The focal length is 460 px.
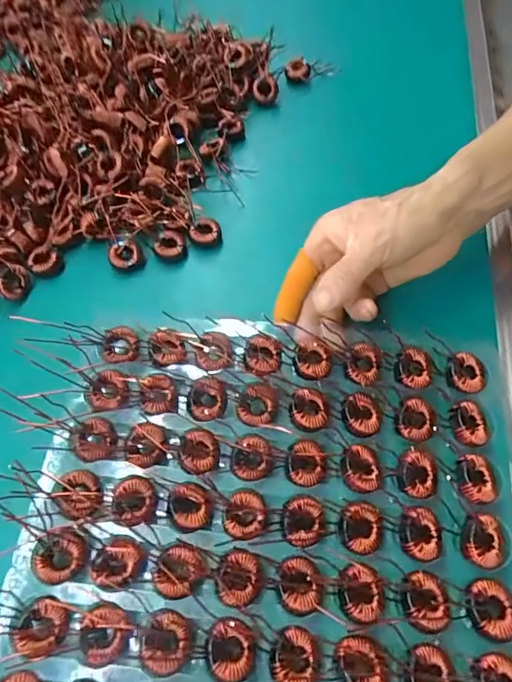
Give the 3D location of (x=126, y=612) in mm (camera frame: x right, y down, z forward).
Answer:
(-69, 145, 243)

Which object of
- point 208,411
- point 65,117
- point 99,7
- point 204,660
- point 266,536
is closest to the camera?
point 204,660

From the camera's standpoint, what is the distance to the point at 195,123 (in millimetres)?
440

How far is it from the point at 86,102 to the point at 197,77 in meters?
0.113

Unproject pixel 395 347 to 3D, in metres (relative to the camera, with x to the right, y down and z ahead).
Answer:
(0.093, 0.005, 0.304)

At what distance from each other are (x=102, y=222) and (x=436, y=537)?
32.7 centimetres

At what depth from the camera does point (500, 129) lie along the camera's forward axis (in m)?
0.340

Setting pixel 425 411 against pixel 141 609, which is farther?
pixel 425 411

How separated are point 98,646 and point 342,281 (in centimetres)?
25.2

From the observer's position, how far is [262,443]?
28.7cm

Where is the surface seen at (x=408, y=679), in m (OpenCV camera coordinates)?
(0.074, 0.165, 0.222)

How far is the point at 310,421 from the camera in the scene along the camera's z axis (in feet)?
0.939

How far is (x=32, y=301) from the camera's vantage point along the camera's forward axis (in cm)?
36.7

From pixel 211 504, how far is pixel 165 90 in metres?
0.371

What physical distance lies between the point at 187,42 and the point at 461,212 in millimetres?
324

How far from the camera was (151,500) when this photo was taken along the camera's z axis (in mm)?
273

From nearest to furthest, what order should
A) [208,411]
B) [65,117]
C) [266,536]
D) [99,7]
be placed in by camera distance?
[266,536]
[208,411]
[65,117]
[99,7]

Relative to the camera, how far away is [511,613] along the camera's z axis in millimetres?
239

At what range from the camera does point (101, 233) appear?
373mm

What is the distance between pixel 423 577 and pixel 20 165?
40.8 centimetres

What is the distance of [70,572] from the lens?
256mm

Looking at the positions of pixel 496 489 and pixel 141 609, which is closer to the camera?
pixel 141 609

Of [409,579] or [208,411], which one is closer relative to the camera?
[409,579]
